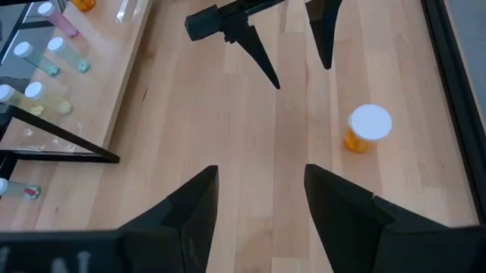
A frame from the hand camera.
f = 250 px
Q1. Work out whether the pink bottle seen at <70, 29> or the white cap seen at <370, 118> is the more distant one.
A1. the pink bottle

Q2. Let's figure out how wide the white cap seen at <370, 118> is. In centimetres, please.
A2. 4.5 centimetres

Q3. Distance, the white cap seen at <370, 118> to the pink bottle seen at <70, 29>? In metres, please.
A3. 0.547 metres

